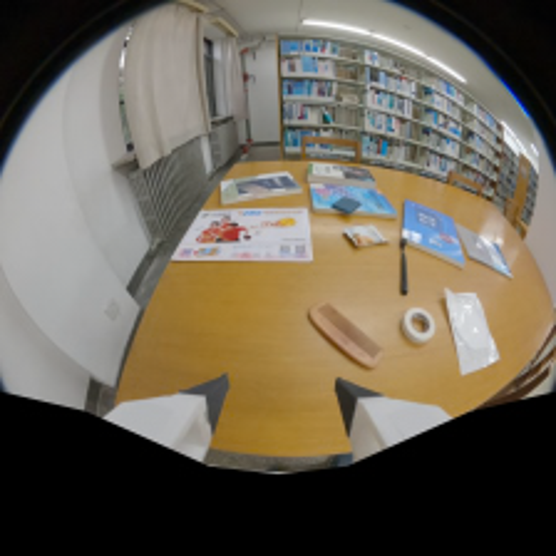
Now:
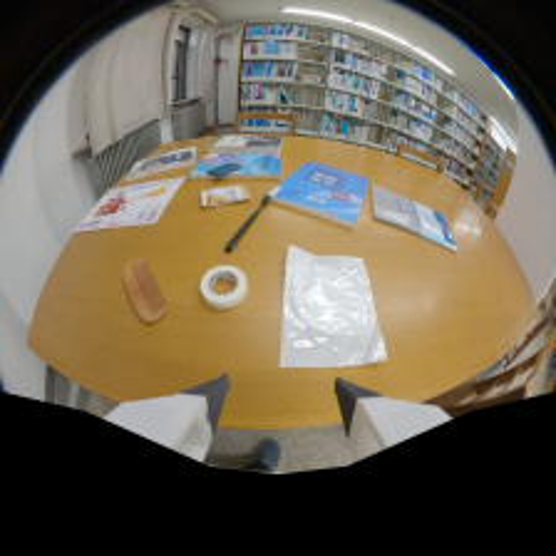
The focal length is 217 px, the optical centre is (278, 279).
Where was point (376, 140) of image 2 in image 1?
[411, 159]
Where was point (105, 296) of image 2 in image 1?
[295, 347]
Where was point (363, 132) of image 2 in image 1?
[400, 152]
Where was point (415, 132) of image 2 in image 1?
[446, 150]
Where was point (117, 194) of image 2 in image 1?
[222, 218]
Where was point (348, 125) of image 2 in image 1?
[387, 145]
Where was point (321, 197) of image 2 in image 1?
[437, 240]
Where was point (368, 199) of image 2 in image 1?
[460, 239]
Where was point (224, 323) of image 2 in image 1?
[427, 355]
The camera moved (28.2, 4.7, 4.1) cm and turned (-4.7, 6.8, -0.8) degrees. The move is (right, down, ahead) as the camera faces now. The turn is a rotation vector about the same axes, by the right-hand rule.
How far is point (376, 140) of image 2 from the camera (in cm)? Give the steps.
In image 1: (411, 159)
Lens distortion: too large to triangulate
Depth by eye ≈ 220.1 cm
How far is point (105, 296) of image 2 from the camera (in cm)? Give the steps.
In image 1: (295, 347)
Lens distortion: too large to triangulate
Depth by eye ≈ 28.2 cm
